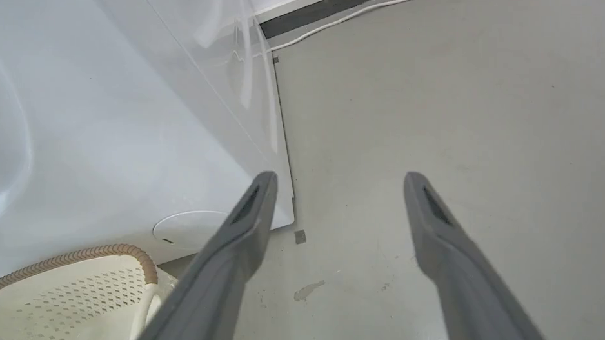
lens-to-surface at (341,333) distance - 16 inches
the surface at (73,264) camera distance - 16 inches
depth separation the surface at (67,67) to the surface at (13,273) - 8 inches
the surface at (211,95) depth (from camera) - 12 inches
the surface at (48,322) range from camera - 19 inches
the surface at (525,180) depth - 16 inches
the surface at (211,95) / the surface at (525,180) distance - 17 inches
